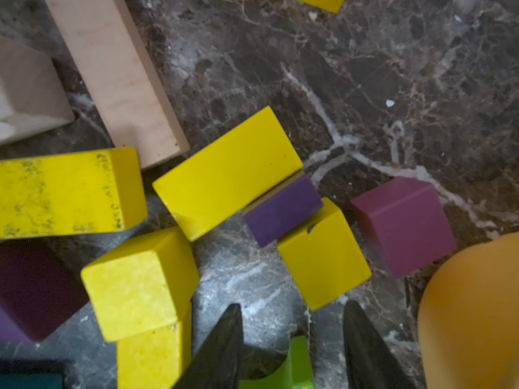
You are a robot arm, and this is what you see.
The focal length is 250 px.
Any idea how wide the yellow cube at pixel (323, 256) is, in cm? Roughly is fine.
3 centimetres
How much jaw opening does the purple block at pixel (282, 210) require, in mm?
17 millimetres
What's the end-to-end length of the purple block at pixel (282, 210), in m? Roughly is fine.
0.03 metres
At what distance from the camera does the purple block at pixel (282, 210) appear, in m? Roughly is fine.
0.10 metres
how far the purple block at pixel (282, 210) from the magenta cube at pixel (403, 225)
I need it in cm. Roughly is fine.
5 centimetres
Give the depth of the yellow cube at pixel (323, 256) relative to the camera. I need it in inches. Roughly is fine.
4 inches
